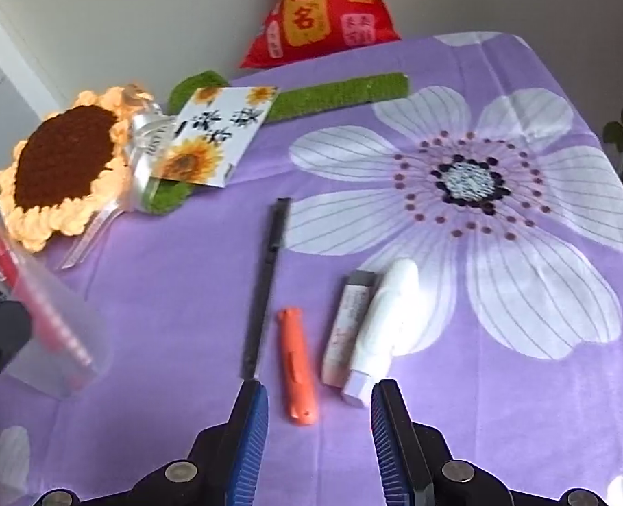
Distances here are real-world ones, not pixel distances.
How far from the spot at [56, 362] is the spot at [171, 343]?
78 millimeters
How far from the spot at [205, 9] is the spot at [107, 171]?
351 millimeters
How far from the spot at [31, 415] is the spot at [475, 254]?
333 millimeters
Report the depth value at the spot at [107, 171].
345 millimeters
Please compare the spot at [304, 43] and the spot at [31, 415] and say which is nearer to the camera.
the spot at [31, 415]
